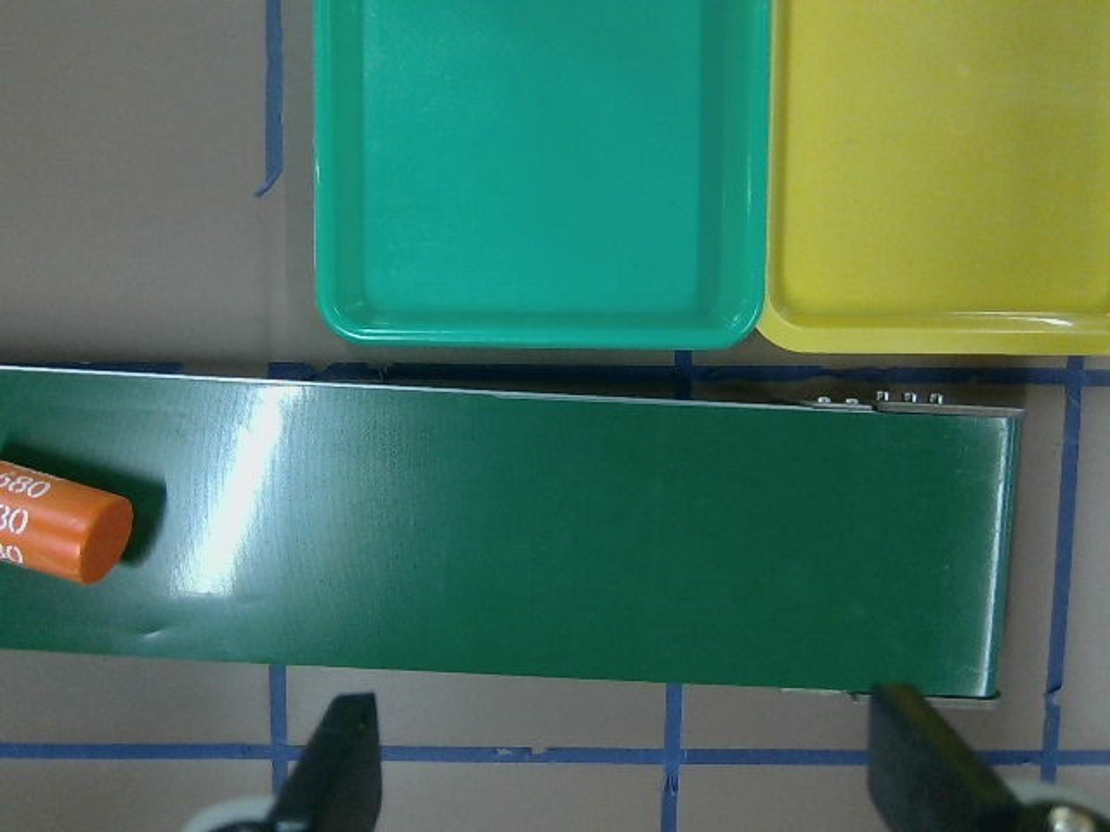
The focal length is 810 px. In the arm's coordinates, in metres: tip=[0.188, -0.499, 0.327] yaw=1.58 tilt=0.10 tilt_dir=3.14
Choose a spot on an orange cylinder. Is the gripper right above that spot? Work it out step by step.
Orange cylinder: pixel (63, 529)
Spot straight below the gripper: (583, 522)
Offset right in the picture ≈ -0.255 m
Offset up in the picture ≈ 0.006 m
Picture right, in the arm's axes = (cos(yaw), sin(yaw)) = (cos(1.58), sin(1.58)) = (-0.009, 1.000)
Picture up, in the arm's axes = (-sin(yaw), cos(yaw)) = (-1.000, -0.009)
Move = offset right × picture right + offset up × picture up = -0.255 × (-0.009, 1.000) + 0.006 × (-1.000, -0.009) = (-0.004, -0.255) m
Goal = tip + move = (0.188, -0.499) + (-0.004, -0.255) = (0.184, -0.754) m
Length of the move = √((-0.004)² + (-0.255)²) = 0.255 m
Lined up (within 0.02 m)? 0.255 ≥ 0.02, so no
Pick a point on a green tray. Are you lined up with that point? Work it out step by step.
Green tray: pixel (541, 169)
Spot straight below the gripper: (583, 522)
Offset right in the picture ≈ -0.018 m
Offset up in the picture ≈ 0.199 m
Picture right, in the arm's axes = (cos(yaw), sin(yaw)) = (cos(1.58), sin(1.58)) = (-0.009, 1.000)
Picture up, in the arm's axes = (-sin(yaw), cos(yaw)) = (-1.000, -0.009)
Move = offset right × picture right + offset up × picture up = -0.018 × (-0.009, 1.000) + 0.199 × (-1.000, -0.009) = (-0.199, -0.020) m
Goal = tip + move = (0.188, -0.499) + (-0.199, -0.020) = (-0.011, -0.519) m
Length of the move = √((-0.199)² + (-0.020)²) = 0.200 m
Lined up (within 0.02 m)? 0.200 ≥ 0.02, so no
